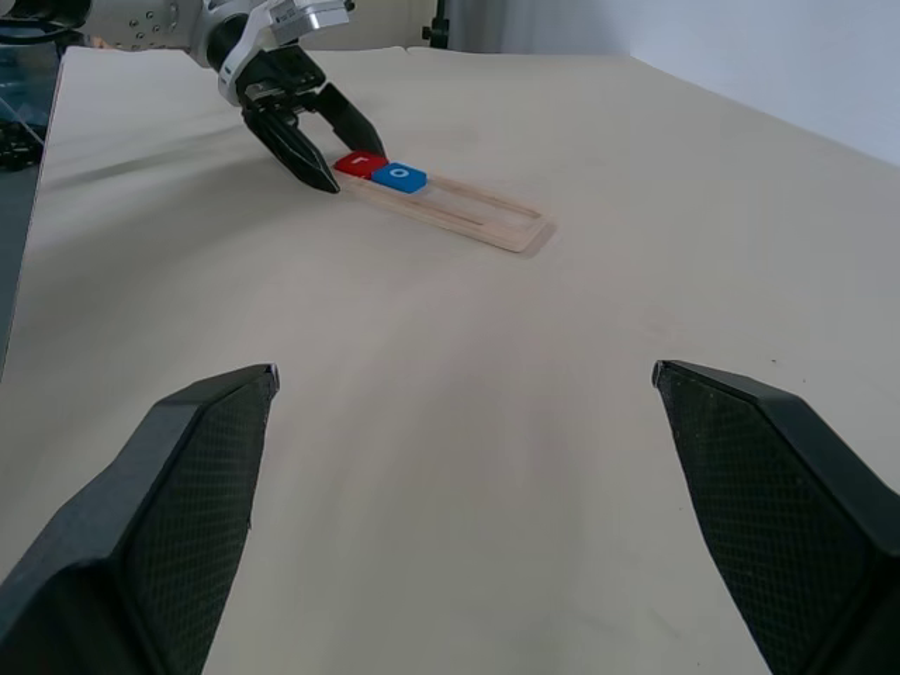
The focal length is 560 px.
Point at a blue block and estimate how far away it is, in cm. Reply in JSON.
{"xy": [398, 176], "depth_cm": 40.1}
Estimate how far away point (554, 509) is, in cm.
20.0
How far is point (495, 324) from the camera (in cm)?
28.6
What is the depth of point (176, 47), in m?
0.383
